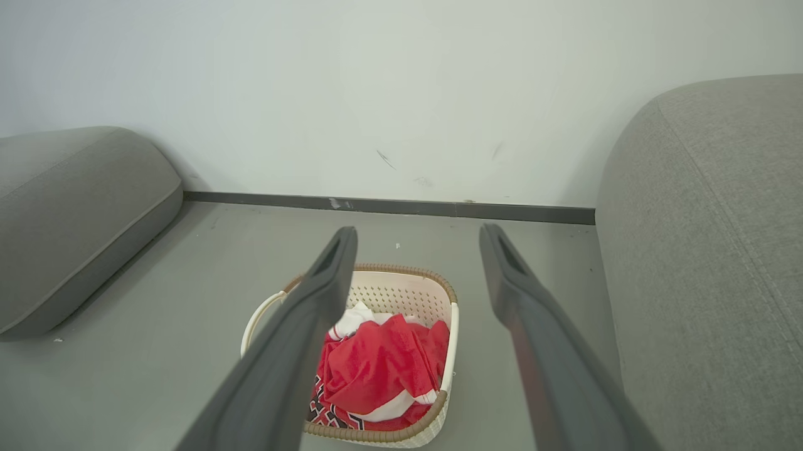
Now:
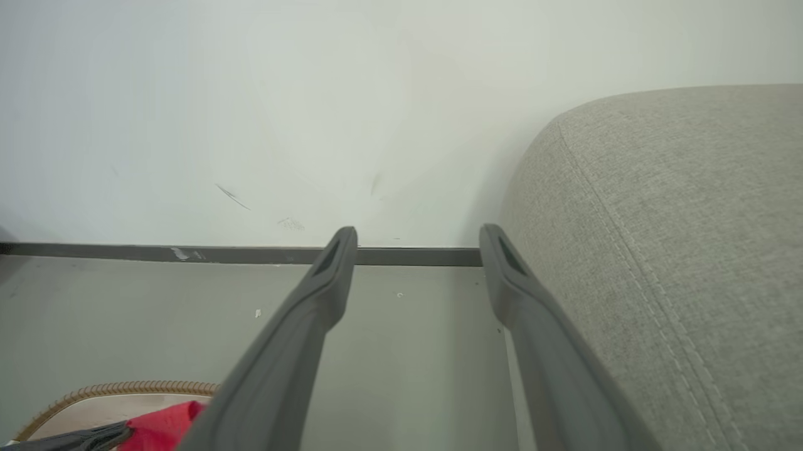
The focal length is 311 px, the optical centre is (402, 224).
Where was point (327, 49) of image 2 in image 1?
[481, 51]
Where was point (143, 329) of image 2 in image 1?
[314, 252]
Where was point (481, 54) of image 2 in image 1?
[597, 51]
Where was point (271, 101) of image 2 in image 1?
[432, 87]
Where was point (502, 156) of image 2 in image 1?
[607, 129]
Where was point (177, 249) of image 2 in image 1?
[333, 199]
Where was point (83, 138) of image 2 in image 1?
[288, 114]
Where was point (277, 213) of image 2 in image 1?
[415, 173]
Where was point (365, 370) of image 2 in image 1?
[481, 288]
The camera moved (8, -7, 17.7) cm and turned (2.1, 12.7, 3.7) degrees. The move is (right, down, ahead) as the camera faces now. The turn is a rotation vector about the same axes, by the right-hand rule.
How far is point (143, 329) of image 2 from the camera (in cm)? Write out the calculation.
Match in image 1: (314, 252)
Lens distortion: too large to triangulate
Estimated depth ≈ 53.9 cm
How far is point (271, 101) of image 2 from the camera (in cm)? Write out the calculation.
Match in image 1: (432, 87)
Lens distortion: small
Without the rotation = (432, 87) rotated by (-2.1, -12.7, -3.7) degrees = (354, 100)
Disparity in x = 354 − 271 = 83 px
Pixels from centre = 354 − 402 = -48 px
Depth = (focal length × move right − pixels from centre × move ahead) / disparity = (311 × 8 − (-48) × 17.7) / 83 = (2488 − (-849.6)) / 83 = 3337.6 / 83 = 40.2 cm
